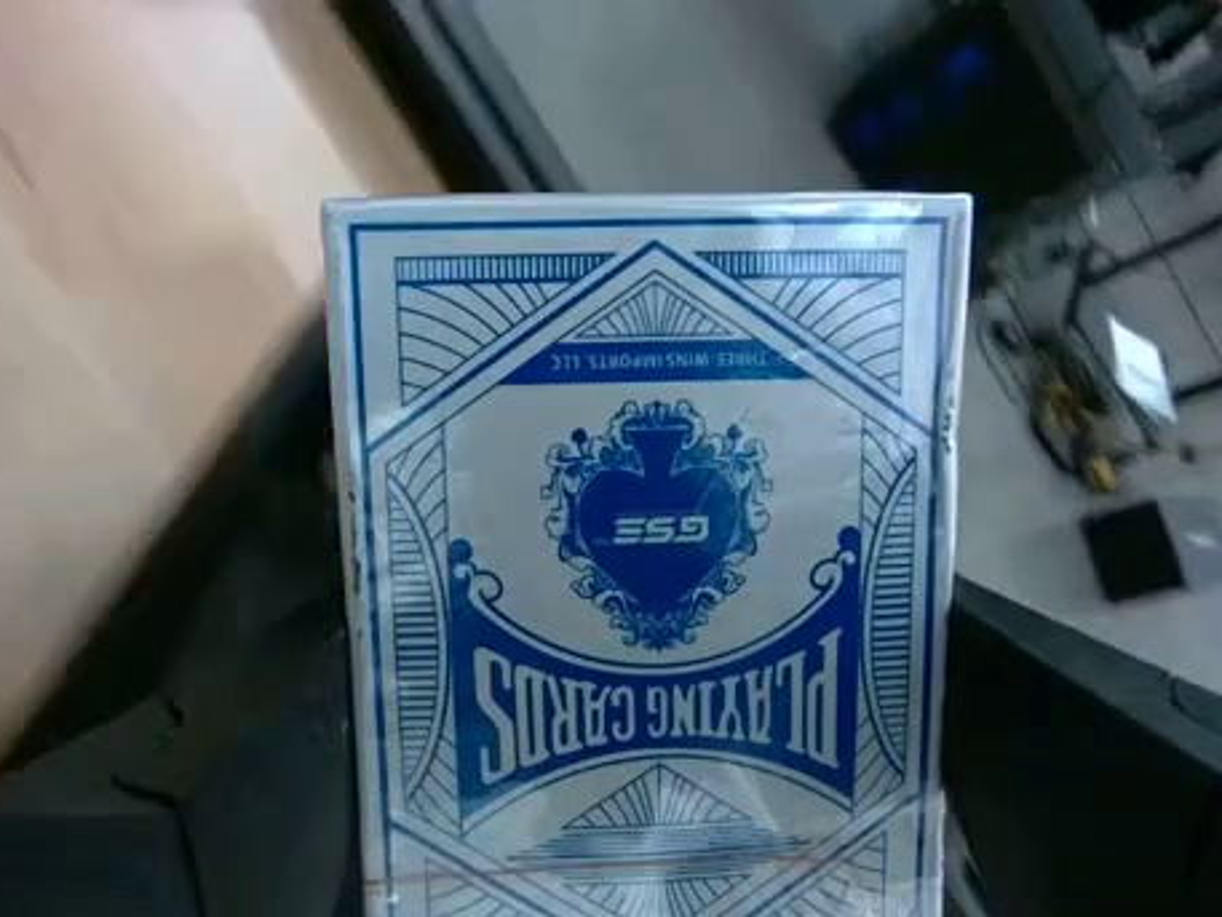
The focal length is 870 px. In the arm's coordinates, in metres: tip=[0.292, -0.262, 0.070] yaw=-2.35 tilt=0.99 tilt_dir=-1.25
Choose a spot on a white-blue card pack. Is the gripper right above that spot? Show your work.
White-blue card pack: at (645, 560)
Where the gripper would land: (660, 621)
Offset right in the picture ≈ -0.016 m
Offset up in the picture ≈ -0.002 m
Picture right, in the arm's axes = (cos(yaw), sin(yaw)) = (cos(-2.35), sin(-2.35)) = (-0.703, -0.711)
Picture up, in the arm's axes = (-sin(yaw), cos(yaw)) = (0.711, -0.703)
Move = offset right × picture right + offset up × picture up = -0.016 × (-0.703, -0.711) + (-0.002) × (0.711, -0.703) = (0.010, 0.013) m
Goal = tip + move = (0.292, -0.262) + (0.010, 0.013) = (0.302, -0.249) m
Length of the move = √(0.010² + 0.013²) = 0.016 m
Lined up (within 0.02 m)? 0.016 < 0.02, so yes
